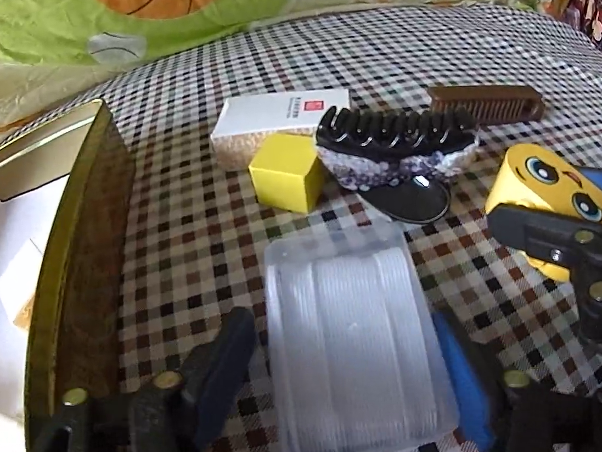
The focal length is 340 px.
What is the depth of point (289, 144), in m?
0.153
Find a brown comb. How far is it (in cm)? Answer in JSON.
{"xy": [485, 105], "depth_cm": 19.1}
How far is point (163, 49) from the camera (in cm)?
29.5
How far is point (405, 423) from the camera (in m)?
0.092
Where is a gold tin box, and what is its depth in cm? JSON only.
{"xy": [76, 203], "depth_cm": 10.9}
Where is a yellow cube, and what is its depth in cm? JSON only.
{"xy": [288, 173], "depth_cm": 14.2}
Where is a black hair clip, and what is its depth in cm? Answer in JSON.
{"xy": [398, 145], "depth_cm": 13.2}
